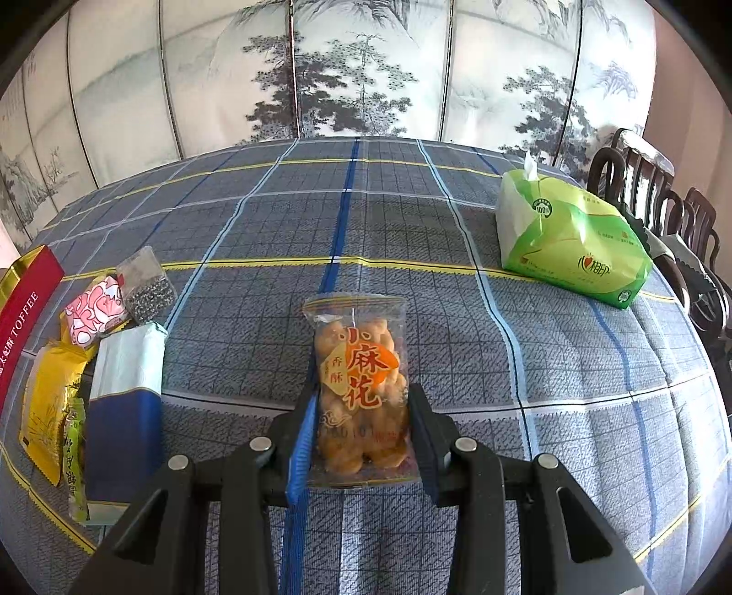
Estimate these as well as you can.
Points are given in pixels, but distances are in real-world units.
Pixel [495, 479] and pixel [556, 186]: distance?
~20.6 cm
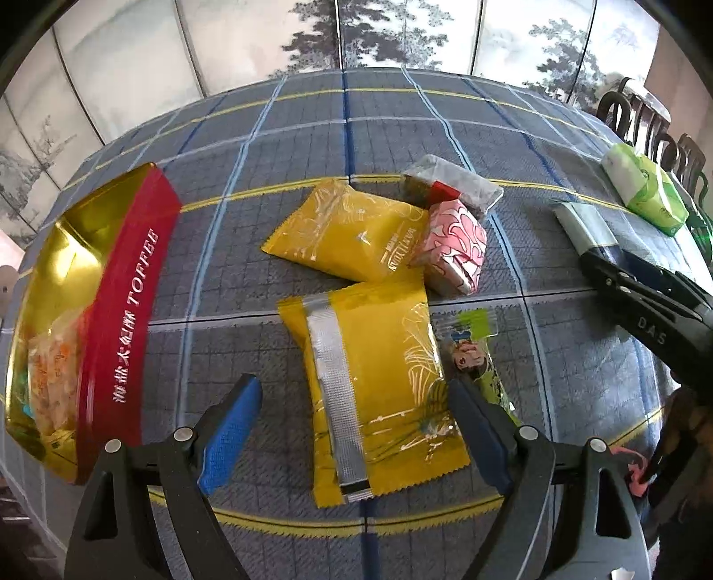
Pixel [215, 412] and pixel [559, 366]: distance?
~17.2 cm
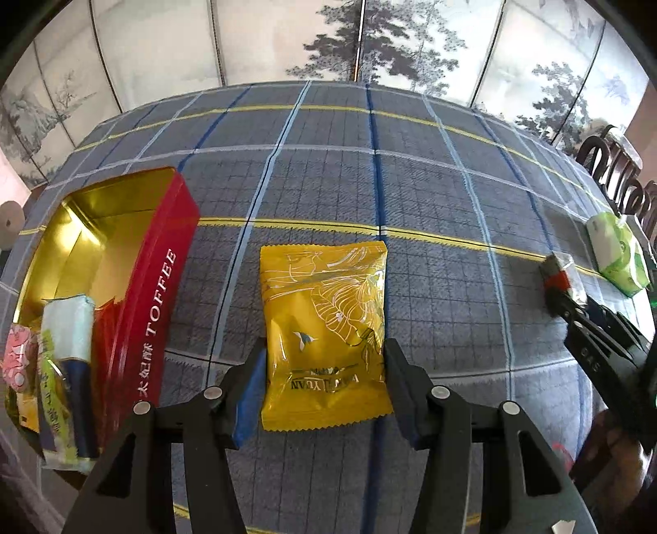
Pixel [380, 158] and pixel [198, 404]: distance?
~25.2 cm
